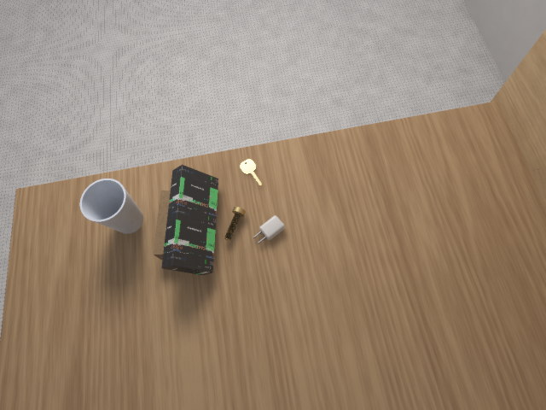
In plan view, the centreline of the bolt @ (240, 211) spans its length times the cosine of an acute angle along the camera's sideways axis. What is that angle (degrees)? 70°
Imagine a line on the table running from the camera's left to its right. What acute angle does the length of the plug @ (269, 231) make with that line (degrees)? 38°
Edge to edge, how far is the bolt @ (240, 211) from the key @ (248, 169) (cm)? 5.8 cm
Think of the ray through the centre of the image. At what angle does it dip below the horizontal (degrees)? 68°
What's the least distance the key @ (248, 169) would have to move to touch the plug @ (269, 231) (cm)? 6.8 cm
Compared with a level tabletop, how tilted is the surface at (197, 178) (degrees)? 49°
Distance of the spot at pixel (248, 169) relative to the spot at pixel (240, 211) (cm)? 9.3 cm
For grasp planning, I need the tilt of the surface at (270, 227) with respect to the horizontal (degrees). 0°
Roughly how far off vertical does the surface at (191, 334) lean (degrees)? 90°
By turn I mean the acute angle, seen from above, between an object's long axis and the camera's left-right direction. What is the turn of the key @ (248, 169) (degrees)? 58°
